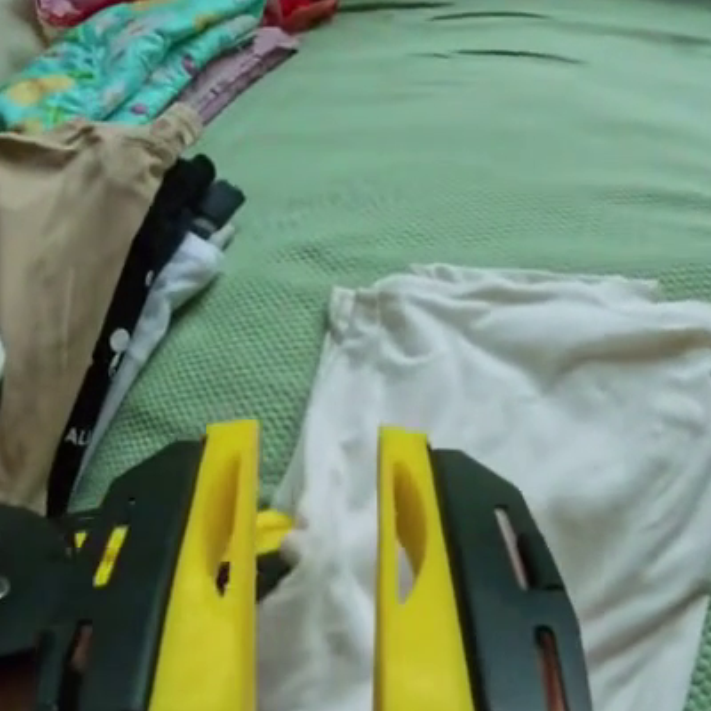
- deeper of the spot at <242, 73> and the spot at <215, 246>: The spot at <242, 73>
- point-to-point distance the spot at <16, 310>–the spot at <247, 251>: 8.9 inches
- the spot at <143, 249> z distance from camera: 15.4 inches
